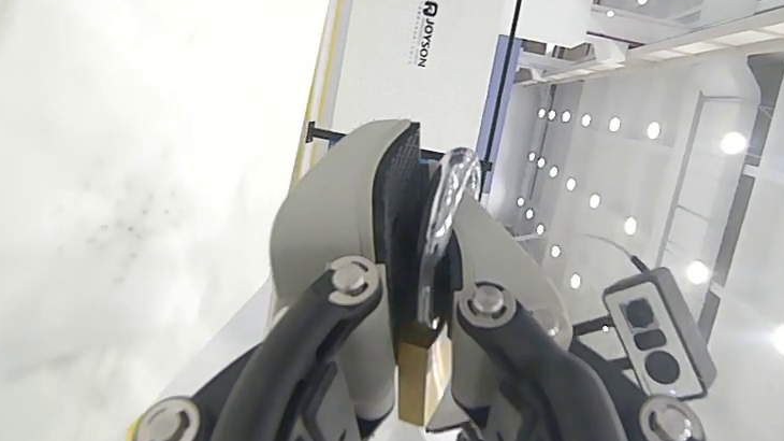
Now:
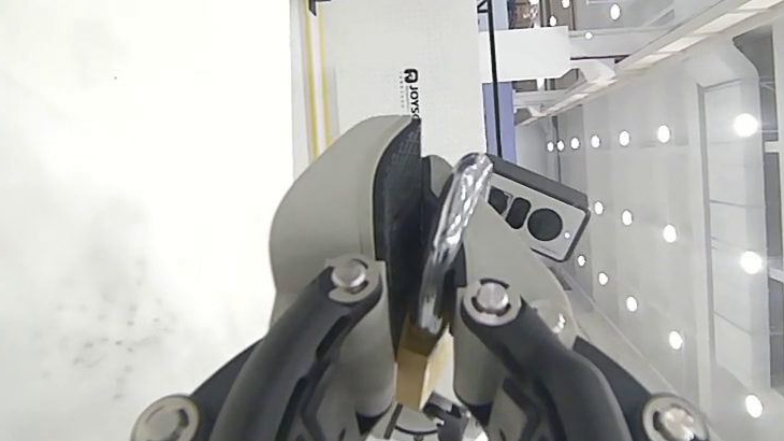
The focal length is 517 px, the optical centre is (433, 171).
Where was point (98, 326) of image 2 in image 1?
[114, 209]
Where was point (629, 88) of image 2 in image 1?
[634, 77]
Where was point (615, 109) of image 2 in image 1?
[615, 93]
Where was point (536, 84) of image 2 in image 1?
[545, 48]
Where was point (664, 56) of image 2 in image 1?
[677, 55]
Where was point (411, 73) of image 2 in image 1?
[431, 6]
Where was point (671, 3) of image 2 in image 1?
[700, 4]
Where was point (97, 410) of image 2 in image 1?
[97, 291]
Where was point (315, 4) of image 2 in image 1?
out of view
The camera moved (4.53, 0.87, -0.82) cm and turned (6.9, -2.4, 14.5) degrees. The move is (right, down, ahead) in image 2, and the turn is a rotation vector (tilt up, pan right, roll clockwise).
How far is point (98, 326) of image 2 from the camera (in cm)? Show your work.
In image 1: (114, 209)
Lens distortion: too large to triangulate
Estimated depth ≈ 30.9 cm
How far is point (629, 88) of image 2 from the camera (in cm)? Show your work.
In image 1: (634, 77)
Lens distortion: small
Without the rotation = (634, 77) rotated by (-6.9, 2.4, -14.5) degrees = (633, 89)
Parallax in x = 633 − 629 = 4 px, too small to triangulate
Estimated depth ≈ 666.1 cm
